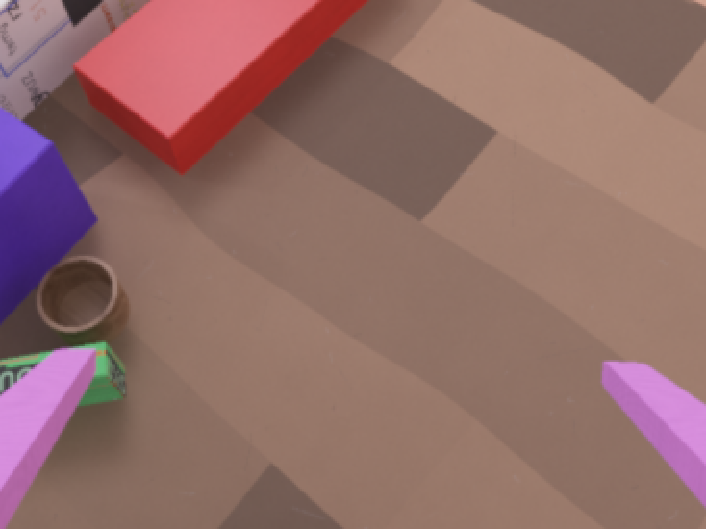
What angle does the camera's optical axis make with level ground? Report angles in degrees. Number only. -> 65
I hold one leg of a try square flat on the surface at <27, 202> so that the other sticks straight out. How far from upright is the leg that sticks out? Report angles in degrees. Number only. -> 90
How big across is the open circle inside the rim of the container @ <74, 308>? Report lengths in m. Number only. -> 0.030
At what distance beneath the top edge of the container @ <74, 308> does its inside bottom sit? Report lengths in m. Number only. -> 0.020
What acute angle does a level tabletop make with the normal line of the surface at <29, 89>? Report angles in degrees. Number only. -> 0
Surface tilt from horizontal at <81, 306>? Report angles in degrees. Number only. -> 0
